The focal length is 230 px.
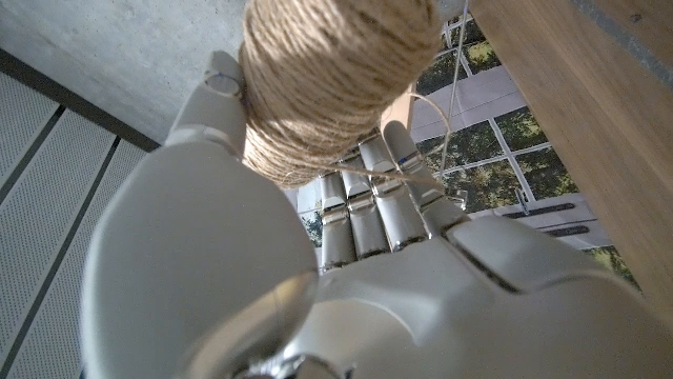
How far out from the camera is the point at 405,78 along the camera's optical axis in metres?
0.087

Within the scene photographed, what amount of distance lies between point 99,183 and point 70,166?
0.104 m

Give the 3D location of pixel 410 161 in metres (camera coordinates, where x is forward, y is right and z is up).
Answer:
(0.125, 0.043, 0.017)

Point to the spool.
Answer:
(335,73)

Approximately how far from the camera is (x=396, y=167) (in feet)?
0.407

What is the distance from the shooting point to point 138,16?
81.7 cm

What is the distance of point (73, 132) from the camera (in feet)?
3.297

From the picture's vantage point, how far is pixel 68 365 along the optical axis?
2.680 ft

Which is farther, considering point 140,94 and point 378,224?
point 140,94

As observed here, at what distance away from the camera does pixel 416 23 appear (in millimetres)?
77

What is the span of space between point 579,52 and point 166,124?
1.481 meters

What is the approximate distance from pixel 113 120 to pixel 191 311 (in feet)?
5.053

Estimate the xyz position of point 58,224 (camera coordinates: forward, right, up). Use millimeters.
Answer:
(892, -1039, -100)

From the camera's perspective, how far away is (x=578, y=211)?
461mm

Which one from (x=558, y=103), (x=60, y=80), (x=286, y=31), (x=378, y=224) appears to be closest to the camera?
(x=286, y=31)

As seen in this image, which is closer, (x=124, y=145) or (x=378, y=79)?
(x=378, y=79)

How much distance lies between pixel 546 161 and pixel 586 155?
0.304ft

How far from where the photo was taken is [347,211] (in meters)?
0.130
